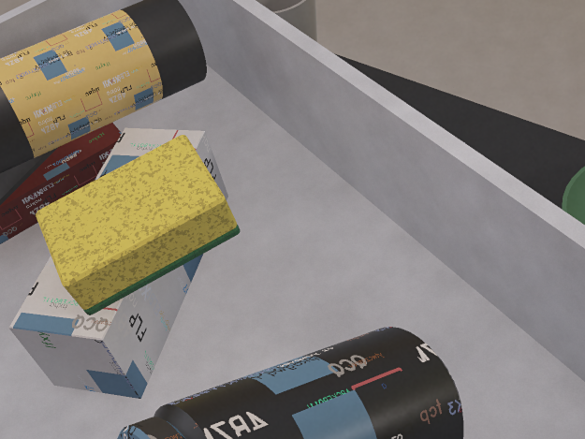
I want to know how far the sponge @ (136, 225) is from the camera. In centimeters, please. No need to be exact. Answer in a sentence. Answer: The scene depth at the sponge @ (136, 225) is 49 cm.
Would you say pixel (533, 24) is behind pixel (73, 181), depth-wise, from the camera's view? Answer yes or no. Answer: Yes.
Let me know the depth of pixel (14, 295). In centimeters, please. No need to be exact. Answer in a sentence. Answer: The range from the camera to pixel (14, 295) is 63 cm.
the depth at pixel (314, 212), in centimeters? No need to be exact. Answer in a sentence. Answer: Seen from the camera, pixel (314, 212) lies at a depth of 63 cm.
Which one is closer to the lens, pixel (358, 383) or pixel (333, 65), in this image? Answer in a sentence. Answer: Comparing pixel (358, 383) and pixel (333, 65), the smaller distance from the camera belongs to pixel (358, 383).
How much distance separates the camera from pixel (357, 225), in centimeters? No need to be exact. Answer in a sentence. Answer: Seen from the camera, pixel (357, 225) lies at a depth of 61 cm.
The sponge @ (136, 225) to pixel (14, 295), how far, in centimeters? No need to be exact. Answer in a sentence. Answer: The Euclidean distance from the sponge @ (136, 225) to pixel (14, 295) measures 19 cm.
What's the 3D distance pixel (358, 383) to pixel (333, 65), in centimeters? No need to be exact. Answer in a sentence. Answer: Taking depth into account, pixel (358, 383) and pixel (333, 65) are 27 cm apart.
